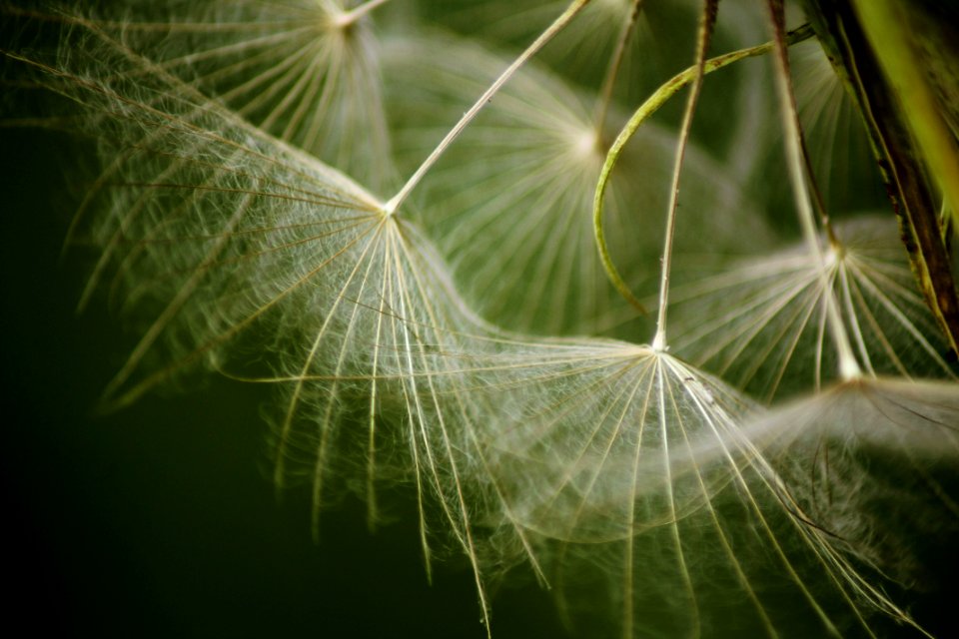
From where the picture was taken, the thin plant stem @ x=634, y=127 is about 0.04 metres away.
